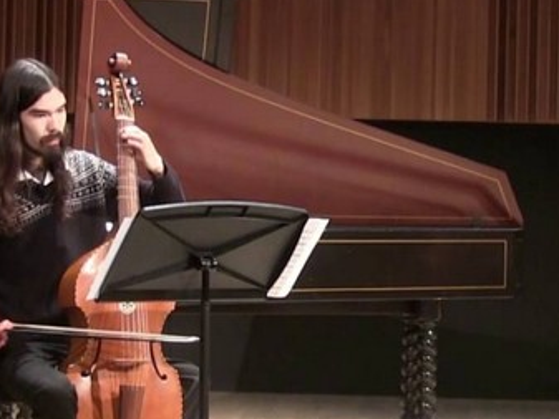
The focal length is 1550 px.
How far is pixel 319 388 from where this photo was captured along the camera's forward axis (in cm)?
717

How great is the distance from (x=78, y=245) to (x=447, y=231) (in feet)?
5.92

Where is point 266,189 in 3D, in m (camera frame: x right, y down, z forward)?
(-0.04, -0.06, 4.96)

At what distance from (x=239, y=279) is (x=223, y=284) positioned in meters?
0.07

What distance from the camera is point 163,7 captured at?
4.87m

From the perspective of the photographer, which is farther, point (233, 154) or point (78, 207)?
point (233, 154)

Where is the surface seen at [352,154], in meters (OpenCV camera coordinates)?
(0.24, -0.18, 5.07)

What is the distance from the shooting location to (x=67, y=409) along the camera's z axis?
3.45 metres

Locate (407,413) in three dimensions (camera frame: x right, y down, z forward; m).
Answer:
(0.44, 0.70, 5.28)

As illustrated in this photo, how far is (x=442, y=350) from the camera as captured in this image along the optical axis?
7097 mm

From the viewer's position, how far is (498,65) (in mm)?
6845

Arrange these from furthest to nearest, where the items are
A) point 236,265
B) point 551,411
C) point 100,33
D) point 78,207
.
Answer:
1. point 551,411
2. point 100,33
3. point 78,207
4. point 236,265

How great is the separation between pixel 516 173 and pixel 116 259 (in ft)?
14.1

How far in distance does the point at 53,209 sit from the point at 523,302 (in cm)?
382

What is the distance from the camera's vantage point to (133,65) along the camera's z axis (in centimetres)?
472

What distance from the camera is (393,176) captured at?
16.7 ft

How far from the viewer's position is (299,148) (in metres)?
5.00

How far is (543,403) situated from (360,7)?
197 cm

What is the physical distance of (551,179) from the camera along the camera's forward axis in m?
6.99

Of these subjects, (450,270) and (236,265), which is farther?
(450,270)

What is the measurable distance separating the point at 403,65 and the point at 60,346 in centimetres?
347

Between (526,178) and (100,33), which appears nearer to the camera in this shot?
(100,33)

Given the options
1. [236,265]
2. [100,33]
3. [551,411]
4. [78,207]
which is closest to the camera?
[236,265]
